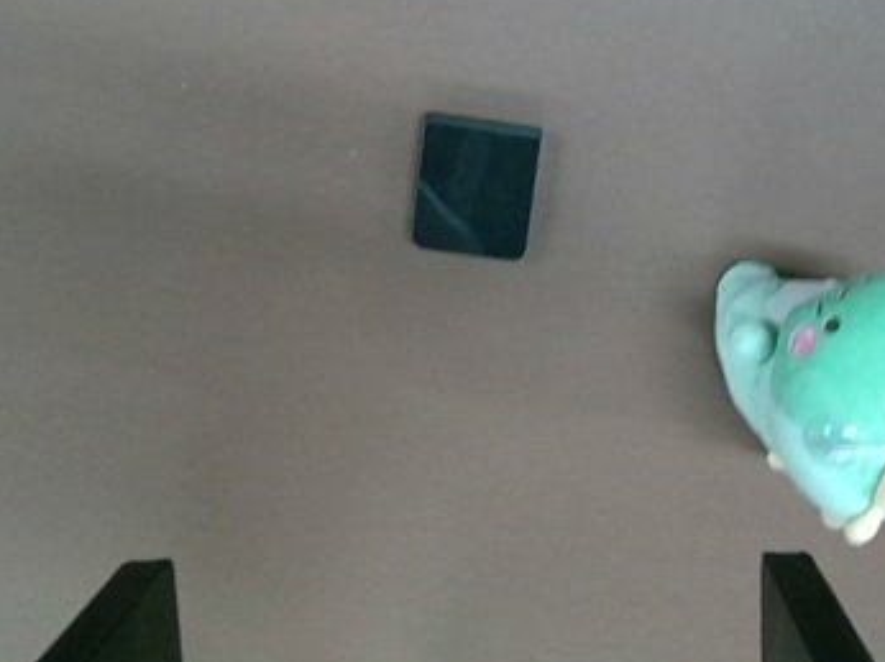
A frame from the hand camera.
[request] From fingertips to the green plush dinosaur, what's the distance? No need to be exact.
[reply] roughly 13 inches
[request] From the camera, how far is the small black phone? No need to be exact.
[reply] roughly 24 inches
